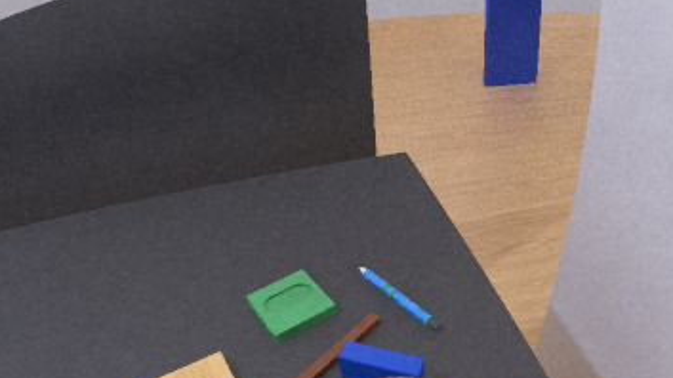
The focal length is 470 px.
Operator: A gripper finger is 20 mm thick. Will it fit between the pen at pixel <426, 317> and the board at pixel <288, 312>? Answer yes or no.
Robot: yes
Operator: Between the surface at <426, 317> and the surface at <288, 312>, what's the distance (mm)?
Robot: 120
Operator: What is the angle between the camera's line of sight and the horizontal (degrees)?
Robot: 31
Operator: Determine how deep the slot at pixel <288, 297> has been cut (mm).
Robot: 3
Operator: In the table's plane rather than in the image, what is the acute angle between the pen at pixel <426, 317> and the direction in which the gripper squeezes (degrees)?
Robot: 51
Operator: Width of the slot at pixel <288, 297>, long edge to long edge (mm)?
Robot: 24
